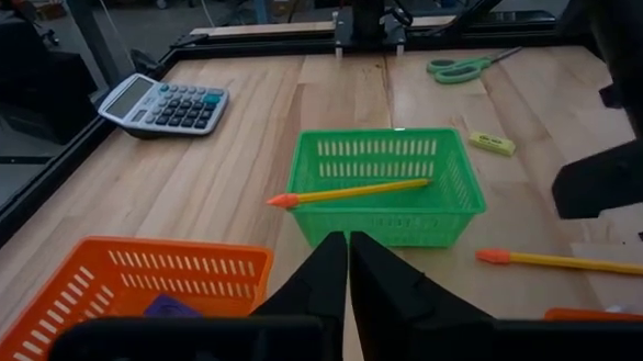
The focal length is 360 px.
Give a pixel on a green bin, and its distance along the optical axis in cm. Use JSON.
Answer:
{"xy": [388, 223], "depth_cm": 28.0}

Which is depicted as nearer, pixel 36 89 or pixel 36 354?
pixel 36 354

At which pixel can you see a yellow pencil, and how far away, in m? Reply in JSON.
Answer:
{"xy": [350, 192], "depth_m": 0.312}

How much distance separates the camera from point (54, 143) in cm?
212.3

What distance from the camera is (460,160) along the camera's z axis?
0.31 m

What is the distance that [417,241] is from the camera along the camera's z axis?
11.73 inches

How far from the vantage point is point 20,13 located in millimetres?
1892

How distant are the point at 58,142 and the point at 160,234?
2.25 metres

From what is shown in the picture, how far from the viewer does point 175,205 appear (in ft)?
1.21

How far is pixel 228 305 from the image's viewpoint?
273 mm

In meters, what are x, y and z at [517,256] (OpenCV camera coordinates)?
(0.160, 0.062, 0.288)

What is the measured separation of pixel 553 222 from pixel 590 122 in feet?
0.65

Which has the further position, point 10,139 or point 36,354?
point 10,139

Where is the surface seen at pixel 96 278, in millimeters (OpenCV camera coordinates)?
(-174, 76, 269)

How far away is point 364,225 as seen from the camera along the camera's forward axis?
0.929 feet

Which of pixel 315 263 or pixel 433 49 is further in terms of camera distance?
pixel 433 49

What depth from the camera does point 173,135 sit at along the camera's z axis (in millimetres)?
470

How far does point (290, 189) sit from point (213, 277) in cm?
9.0

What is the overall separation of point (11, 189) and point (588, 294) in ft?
7.88
